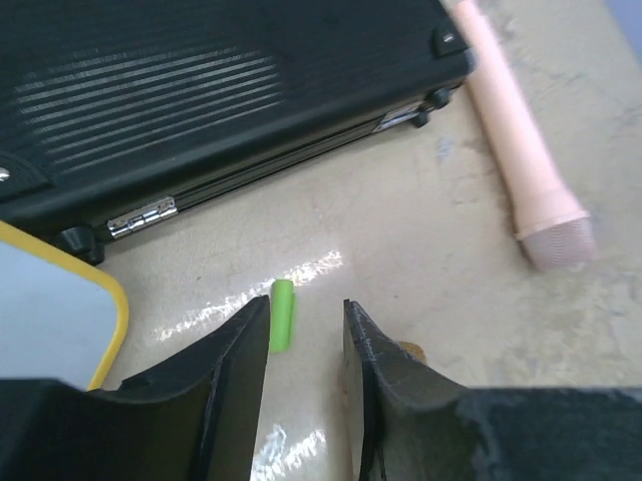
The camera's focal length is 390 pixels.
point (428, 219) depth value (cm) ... 28.7
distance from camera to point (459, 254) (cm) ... 28.9
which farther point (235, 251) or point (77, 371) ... point (235, 251)
